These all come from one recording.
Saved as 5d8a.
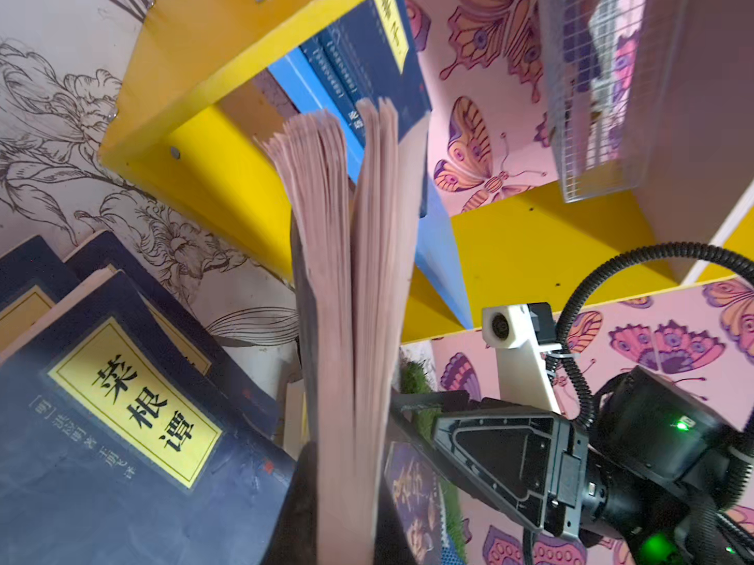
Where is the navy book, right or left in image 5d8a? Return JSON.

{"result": "left"}

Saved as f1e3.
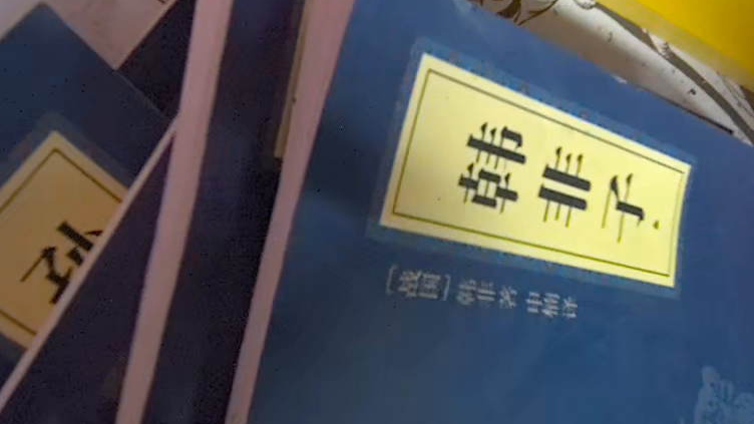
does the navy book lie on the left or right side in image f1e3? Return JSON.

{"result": "right"}

